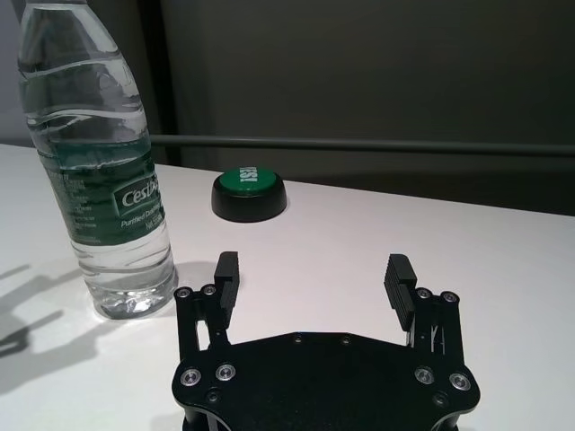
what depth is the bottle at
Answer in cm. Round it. From the lens, the bottle is about 19 centimeters away.
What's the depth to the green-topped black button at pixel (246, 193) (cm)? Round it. From the viewpoint of this photo, the green-topped black button at pixel (246, 193) is 37 centimeters away.
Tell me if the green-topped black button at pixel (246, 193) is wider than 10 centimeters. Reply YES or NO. NO
